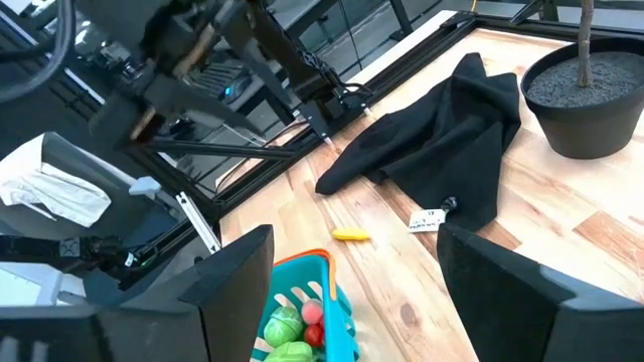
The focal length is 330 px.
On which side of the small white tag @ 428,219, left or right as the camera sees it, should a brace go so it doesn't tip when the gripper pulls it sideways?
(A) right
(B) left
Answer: (B) left
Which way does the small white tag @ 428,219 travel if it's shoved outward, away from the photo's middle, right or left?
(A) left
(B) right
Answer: (B) right
